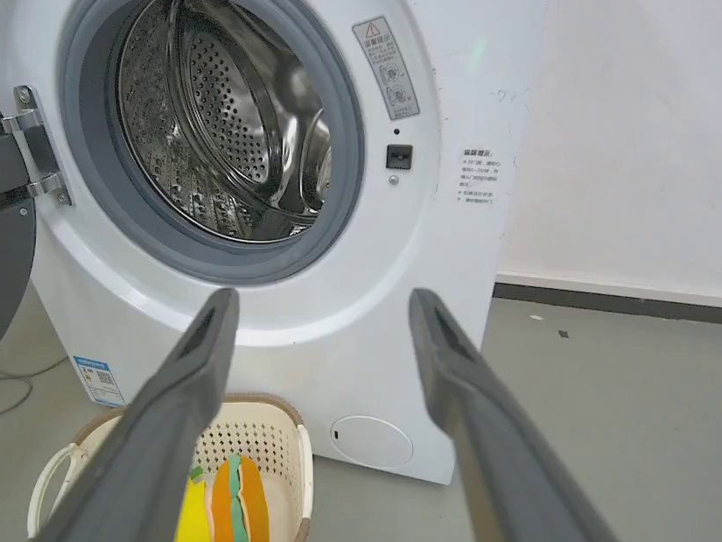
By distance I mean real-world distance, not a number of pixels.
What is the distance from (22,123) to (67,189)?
8.8 cm

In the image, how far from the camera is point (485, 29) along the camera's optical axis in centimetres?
31.9

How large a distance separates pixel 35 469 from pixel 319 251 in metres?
0.621

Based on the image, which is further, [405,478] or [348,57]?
[405,478]

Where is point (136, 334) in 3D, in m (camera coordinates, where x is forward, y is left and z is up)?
(0.581, 0.323, -0.091)

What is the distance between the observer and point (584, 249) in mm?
938

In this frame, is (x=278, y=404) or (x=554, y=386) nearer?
(x=278, y=404)

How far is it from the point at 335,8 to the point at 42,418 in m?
0.836

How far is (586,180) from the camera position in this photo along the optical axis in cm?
86.7

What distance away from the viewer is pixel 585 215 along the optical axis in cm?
90.1

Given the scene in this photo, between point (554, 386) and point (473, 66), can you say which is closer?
point (473, 66)

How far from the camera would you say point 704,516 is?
2.012 ft

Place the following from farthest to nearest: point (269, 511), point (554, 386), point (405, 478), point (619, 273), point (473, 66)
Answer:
point (619, 273) → point (554, 386) → point (405, 478) → point (269, 511) → point (473, 66)

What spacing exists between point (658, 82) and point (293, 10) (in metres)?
0.701

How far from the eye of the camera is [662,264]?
92.2cm

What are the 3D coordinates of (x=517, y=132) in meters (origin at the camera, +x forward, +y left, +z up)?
(0.350, -0.122, 0.109)

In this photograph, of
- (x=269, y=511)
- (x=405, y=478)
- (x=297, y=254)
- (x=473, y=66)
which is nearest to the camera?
(x=473, y=66)

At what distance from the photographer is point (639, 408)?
778mm

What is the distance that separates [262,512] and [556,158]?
79.2 centimetres

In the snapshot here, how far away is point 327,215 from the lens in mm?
441

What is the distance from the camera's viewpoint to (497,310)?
1007 millimetres

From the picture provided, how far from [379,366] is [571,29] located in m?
0.655

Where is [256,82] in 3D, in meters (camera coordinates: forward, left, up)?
(0.766, 0.190, 0.343)
